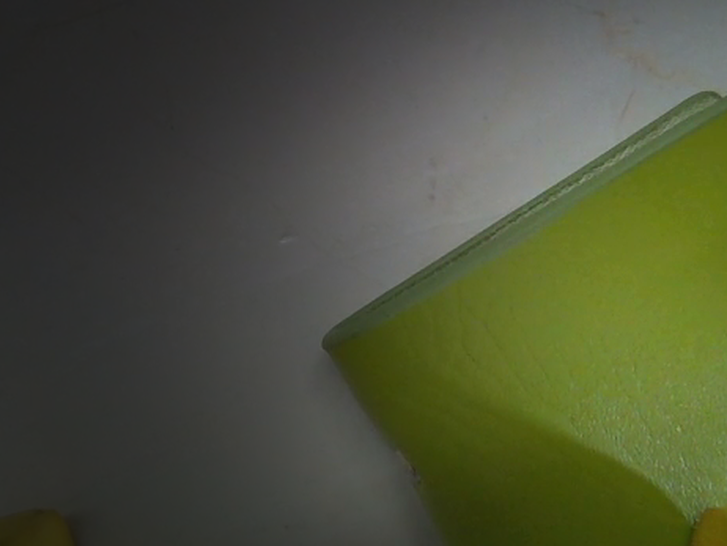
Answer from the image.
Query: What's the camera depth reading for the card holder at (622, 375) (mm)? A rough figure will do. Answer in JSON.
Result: {"estimate_mm": 84}
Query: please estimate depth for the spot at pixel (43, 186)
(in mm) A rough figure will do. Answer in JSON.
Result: {"estimate_mm": 94}
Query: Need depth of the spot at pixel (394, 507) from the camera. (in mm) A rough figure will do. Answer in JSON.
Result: {"estimate_mm": 98}
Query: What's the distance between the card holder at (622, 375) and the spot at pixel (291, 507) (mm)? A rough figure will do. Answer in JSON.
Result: {"estimate_mm": 54}
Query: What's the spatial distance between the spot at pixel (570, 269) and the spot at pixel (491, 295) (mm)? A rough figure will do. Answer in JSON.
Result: {"estimate_mm": 11}
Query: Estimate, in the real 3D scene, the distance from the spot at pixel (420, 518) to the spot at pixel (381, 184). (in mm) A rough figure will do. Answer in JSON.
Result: {"estimate_mm": 54}
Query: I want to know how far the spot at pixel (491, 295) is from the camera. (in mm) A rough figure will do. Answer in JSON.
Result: {"estimate_mm": 82}
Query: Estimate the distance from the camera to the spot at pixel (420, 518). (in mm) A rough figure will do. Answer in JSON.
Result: {"estimate_mm": 98}
